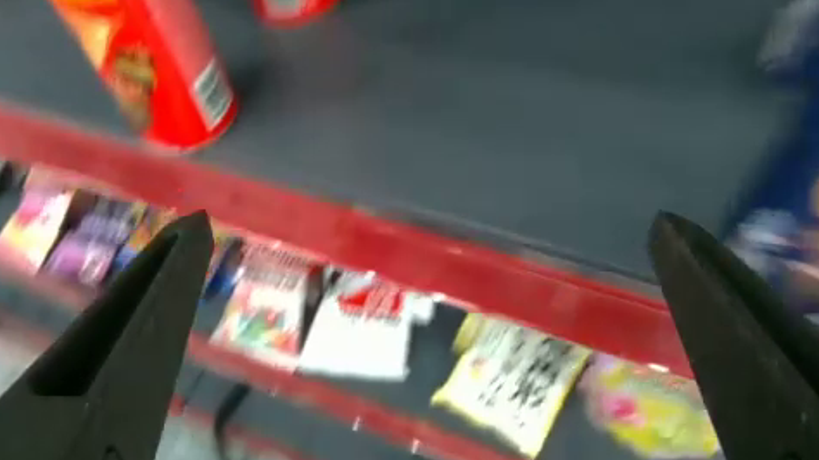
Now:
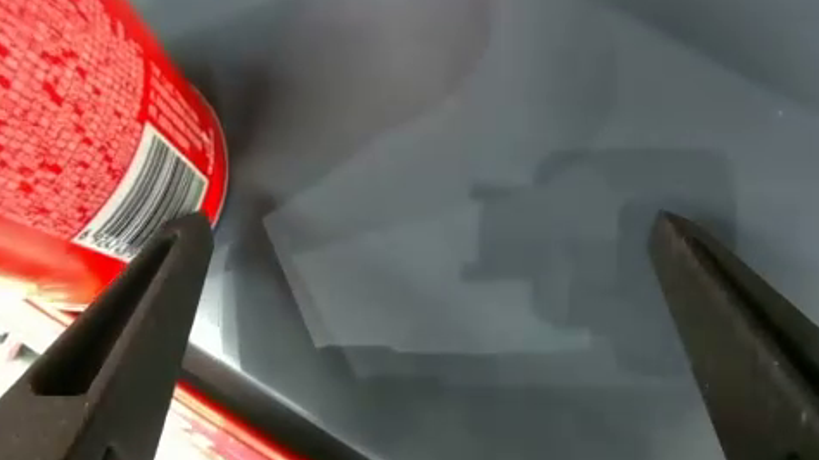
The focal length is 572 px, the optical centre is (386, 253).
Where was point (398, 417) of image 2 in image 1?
[302, 158]
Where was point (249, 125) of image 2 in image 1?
[242, 89]
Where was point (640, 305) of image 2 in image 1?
[397, 112]
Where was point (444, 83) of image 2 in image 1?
[318, 65]
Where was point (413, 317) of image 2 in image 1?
[308, 130]
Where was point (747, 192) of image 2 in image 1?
[439, 74]
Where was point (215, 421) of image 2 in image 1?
[232, 175]
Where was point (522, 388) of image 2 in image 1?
[351, 143]
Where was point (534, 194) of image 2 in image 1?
[354, 89]
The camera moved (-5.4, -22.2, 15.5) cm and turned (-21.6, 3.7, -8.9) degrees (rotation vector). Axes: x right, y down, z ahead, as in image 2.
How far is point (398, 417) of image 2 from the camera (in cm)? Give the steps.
Same point in image 1: (302, 158)
Lens distortion: small
Corrected for the turn = (302, 158) rotated by (21.6, -3.7, 8.9) degrees = (284, -111)
Parallax in y = -111 − 417 = -528 px
Pixels from centre = -111 − 253 = -364 px
Depth = (focal length × move down − pixels from centre × move ahead) ÷ parallax = (572 × (-22.2) − (-364) × 15.5) ÷ (-528) = (-12698.4 − (-5642)) ÷ (-528) = -7056.4 ÷ (-528) = 13.4 cm
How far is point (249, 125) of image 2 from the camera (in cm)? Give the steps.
Same point in image 1: (242, 89)
Lens distortion: small
Corrected for the turn = (242, 89) rotated by (21.6, -3.7, 8.9) degrees = (218, -225)
Parallax in y = -225 − 125 = -350 px
Pixels from centre = -225 − 253 = -478 px
Depth = (focal length × move down − pixels from centre × move ahead) ÷ parallax = (572 × (-22.2) − (-478) × 15.5) ÷ (-350) = (-12698.4 − (-7409)) ÷ (-350) = -5289.4 ÷ (-350) = 15.1 cm
